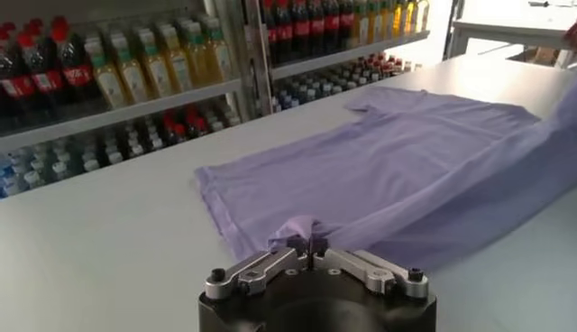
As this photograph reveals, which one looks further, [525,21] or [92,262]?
[525,21]

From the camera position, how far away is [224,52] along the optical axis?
3.284ft

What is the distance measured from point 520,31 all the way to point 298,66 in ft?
2.682

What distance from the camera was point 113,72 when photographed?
874 mm

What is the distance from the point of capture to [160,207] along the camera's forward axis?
39.5 cm

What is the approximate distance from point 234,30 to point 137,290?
89.5 cm

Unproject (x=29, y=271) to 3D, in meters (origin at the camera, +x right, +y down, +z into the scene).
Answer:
(-0.285, 0.110, 0.325)

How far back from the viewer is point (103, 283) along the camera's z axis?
0.999ft

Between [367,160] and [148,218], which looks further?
[367,160]

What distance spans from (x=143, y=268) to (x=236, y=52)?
2.797ft

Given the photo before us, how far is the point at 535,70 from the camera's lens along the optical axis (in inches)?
27.56

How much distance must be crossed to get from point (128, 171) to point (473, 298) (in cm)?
48.3

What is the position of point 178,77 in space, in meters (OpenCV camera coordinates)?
(-0.358, -0.306, 0.968)

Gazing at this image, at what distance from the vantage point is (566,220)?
32.2cm

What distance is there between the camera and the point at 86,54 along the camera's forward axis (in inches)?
33.36

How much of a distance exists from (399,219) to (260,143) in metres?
0.300

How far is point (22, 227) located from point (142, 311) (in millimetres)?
242

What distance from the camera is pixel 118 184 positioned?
445 millimetres

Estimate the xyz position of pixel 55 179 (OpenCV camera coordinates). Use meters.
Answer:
(-0.730, 0.028, 0.922)

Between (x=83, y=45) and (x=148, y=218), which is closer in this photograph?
(x=148, y=218)

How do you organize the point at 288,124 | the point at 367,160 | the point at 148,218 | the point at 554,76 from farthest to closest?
1. the point at 554,76
2. the point at 288,124
3. the point at 367,160
4. the point at 148,218

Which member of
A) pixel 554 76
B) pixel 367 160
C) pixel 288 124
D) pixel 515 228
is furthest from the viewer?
pixel 554 76

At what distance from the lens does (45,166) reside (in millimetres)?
944
